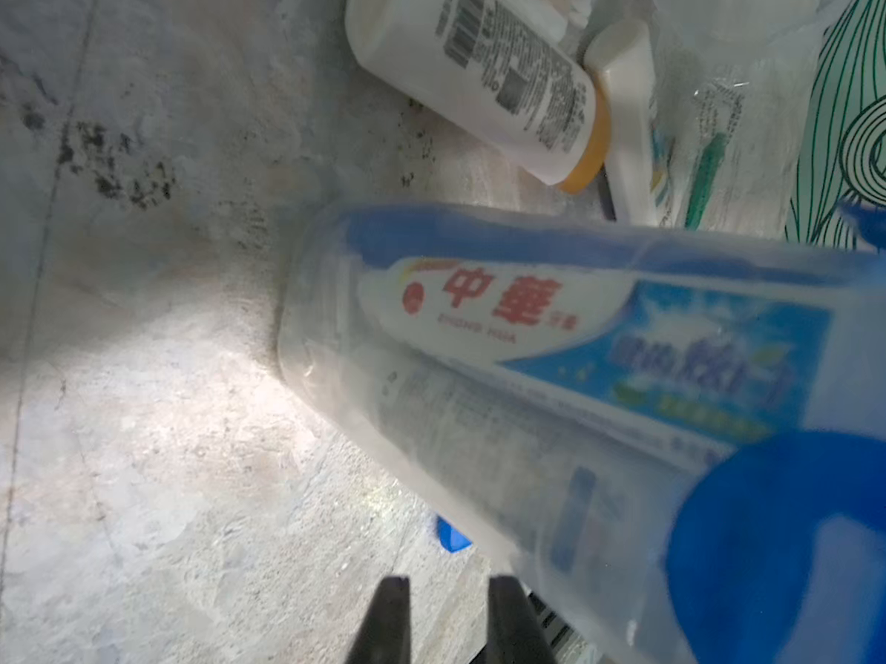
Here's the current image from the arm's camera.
> Is the toothpaste tube located at column 516, row 311 on the left or right of the gripper as seen in the photo?
A. right
B. left
A
> Looking through the gripper camera, what's the vertical distance between the gripper's aim line and the toothpaste tube located at column 516, row 311?
A. 2 inches down
B. 2 inches up
B
